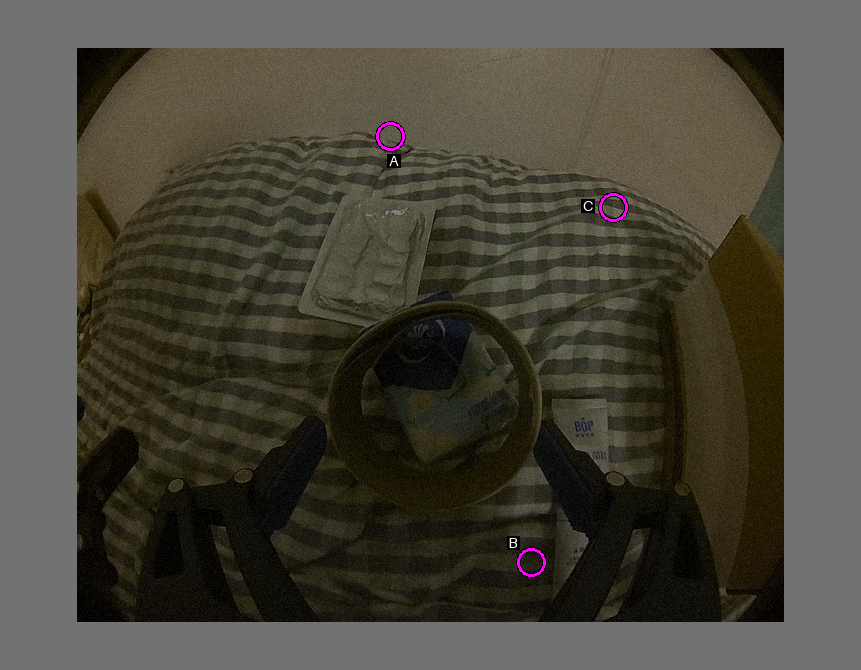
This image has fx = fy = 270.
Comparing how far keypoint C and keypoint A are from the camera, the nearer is keypoint C.
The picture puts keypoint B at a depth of 86 millimeters.
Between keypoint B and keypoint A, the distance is 334 millimeters.
